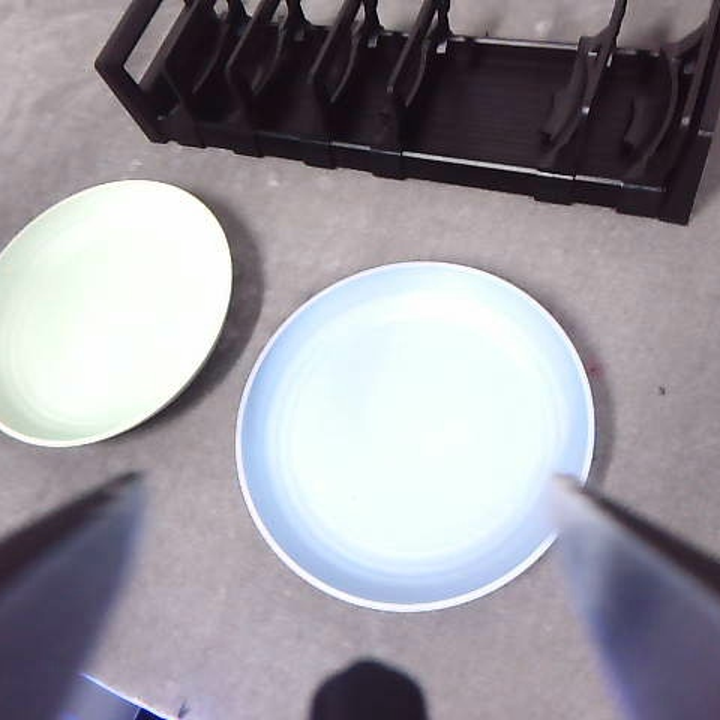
**Question:** In gripper-forward terms, how far away is the blue plate at (416, 426) from the tips (mm)?
**Answer:** 242 mm.

**Question:** how far is the green plate at (96, 308) away from the gripper tips
(in mm)
**Answer:** 411 mm.

**Question:** Exercise: find the lateral displacement from the fingertips to the blue plate at (416, 426). (in mm)
**Answer:** 34 mm right.

